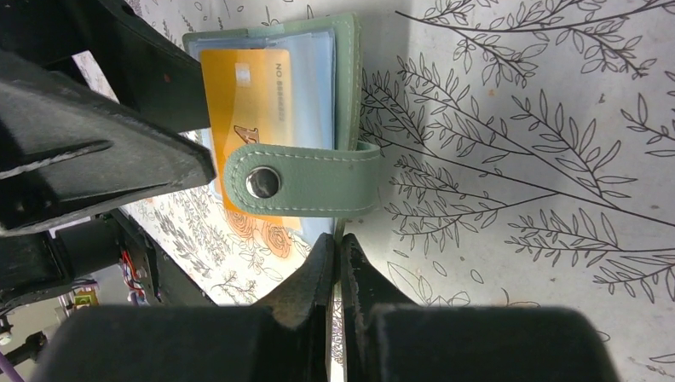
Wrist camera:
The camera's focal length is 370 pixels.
please estimate depth for the spot at pixel column 91, row 48
=> 18.1 cm
In this picture, how far from the camera is the spot at pixel column 395, row 191?
=> 15.4 cm
From the spot at pixel column 535, row 251, how far is the spot at pixel column 26, row 151?
=> 18.4 cm
From the camera, how far is the spot at pixel column 167, row 272?
=> 39.6 cm
